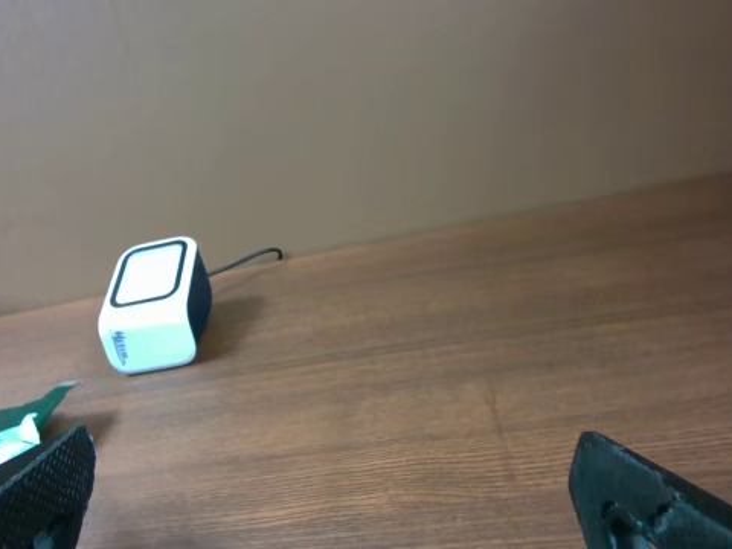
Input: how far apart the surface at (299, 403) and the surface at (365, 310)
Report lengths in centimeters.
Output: 13.2cm
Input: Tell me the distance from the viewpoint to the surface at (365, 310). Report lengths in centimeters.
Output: 48.7cm
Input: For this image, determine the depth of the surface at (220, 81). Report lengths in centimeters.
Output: 53.1cm
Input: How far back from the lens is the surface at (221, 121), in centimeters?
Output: 55.1cm
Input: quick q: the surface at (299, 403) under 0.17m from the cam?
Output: no
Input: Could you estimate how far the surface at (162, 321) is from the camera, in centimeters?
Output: 43.7cm
